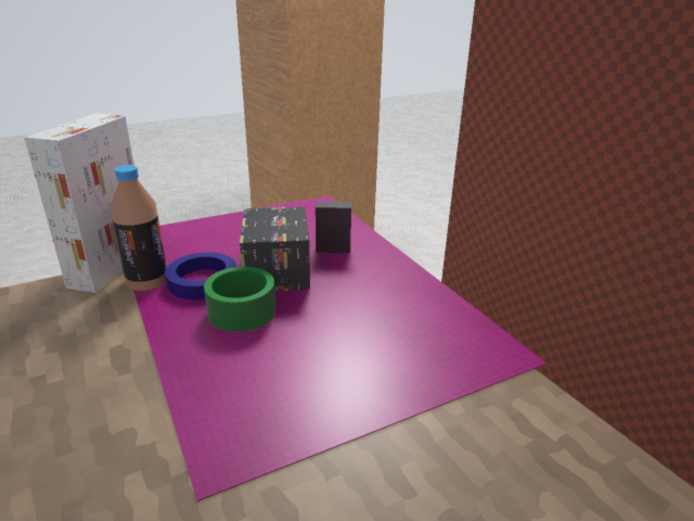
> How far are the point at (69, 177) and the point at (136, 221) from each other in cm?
10.1 centimetres
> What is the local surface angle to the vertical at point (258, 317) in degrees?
0°
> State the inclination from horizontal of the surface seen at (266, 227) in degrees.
0°
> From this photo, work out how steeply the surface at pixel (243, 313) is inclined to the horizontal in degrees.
90°
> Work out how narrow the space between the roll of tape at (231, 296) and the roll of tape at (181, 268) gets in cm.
1.2 centimetres
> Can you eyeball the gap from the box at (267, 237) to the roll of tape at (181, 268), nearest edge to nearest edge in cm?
1.2 centimetres
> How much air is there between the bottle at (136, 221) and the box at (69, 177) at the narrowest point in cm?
2.0 centimetres
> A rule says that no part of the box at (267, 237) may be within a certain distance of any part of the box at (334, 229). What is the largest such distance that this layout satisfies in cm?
1.7 centimetres
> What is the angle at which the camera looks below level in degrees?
28°
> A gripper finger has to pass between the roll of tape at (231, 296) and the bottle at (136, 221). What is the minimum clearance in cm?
10.7 centimetres
